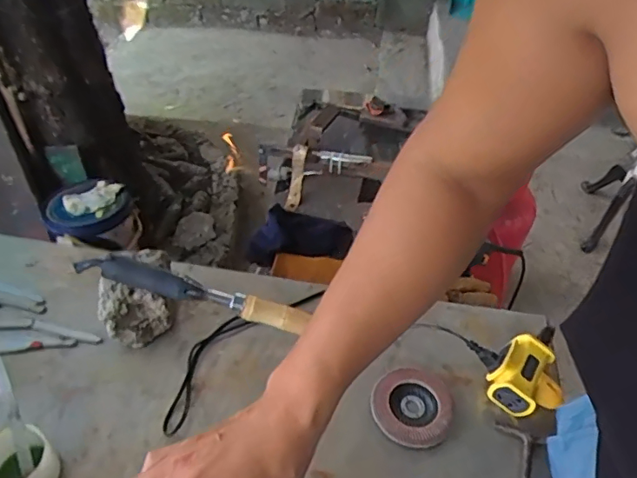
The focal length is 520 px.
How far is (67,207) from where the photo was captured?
4.402 feet

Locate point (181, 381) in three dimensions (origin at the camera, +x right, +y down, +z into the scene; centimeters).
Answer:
(-16.5, 17.1, 62.5)

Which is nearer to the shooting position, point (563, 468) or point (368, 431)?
point (563, 468)

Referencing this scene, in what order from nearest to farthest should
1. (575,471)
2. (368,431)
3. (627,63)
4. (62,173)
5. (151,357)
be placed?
1. (627,63)
2. (575,471)
3. (368,431)
4. (151,357)
5. (62,173)

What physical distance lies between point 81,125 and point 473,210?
52.46 inches

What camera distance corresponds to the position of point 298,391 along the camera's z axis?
37.2 centimetres

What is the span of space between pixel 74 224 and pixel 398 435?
1049 mm

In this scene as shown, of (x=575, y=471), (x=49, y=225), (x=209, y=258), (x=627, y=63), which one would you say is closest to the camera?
(x=627, y=63)

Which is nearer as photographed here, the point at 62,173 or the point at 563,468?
the point at 563,468

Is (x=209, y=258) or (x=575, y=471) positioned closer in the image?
(x=575, y=471)

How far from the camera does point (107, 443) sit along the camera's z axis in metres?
0.567

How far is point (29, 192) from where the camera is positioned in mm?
1365

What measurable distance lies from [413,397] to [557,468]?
0.541 feet

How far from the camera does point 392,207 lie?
0.393 m

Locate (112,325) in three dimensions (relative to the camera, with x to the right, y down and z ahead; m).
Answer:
(-0.247, 0.104, 0.625)

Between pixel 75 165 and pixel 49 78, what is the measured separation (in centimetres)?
23.9

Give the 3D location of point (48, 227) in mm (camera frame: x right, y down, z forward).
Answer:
(-688, -30, 1326)

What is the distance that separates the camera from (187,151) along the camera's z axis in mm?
1988

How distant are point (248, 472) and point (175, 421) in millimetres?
272

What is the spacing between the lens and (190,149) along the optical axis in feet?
6.561

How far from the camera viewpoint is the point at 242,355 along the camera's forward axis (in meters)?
0.656

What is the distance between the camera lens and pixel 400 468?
56.6cm

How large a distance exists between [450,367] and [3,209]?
1.309 m
